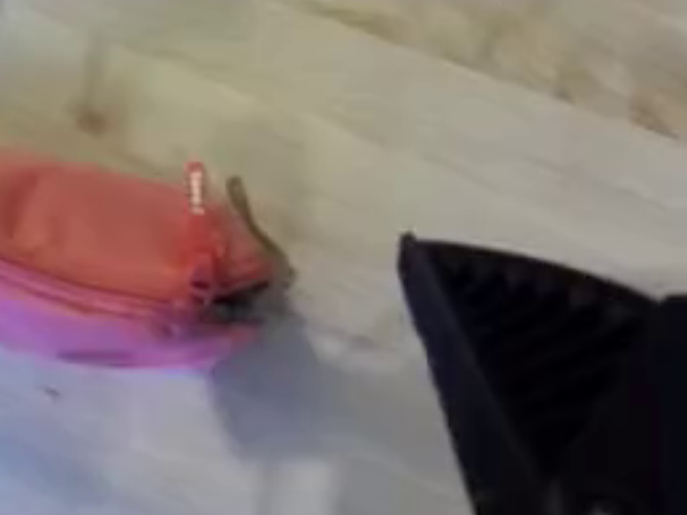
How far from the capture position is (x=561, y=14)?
1.476ft

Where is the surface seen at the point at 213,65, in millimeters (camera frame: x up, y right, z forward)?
(92, -61, 454)

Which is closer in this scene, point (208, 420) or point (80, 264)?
point (80, 264)

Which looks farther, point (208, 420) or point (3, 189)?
point (208, 420)

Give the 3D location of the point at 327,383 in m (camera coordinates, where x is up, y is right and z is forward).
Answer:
(-0.056, -0.008, 0.447)

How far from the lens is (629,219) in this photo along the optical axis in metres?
0.445

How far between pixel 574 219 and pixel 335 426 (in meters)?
0.138

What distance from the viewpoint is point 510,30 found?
1.477 feet

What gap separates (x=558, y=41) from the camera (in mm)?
449

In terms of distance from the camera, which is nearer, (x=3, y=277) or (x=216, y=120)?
(x=3, y=277)

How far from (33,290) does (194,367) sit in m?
0.102

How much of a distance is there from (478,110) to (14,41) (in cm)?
22.6

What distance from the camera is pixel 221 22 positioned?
0.455 meters

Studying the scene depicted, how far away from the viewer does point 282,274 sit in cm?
44.9

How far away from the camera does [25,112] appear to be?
17.97 inches

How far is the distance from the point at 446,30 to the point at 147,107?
14.4 cm

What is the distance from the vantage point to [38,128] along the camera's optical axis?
456 mm

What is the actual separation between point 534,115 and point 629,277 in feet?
0.262

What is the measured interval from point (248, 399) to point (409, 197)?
117 millimetres

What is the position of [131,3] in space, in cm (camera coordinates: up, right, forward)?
(12.4, -10.2, 45.6)

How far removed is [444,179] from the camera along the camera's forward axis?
44.9cm
